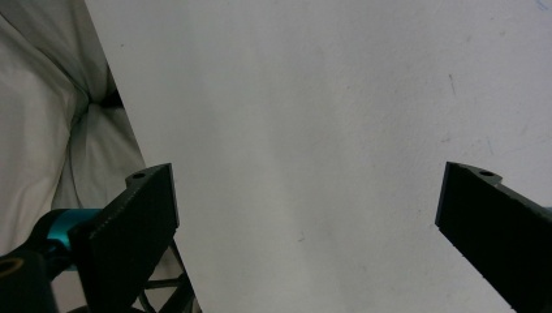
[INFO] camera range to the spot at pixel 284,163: 211 mm
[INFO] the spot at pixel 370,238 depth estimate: 209 mm
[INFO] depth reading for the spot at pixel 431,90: 195 mm
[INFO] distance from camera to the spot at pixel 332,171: 207 mm
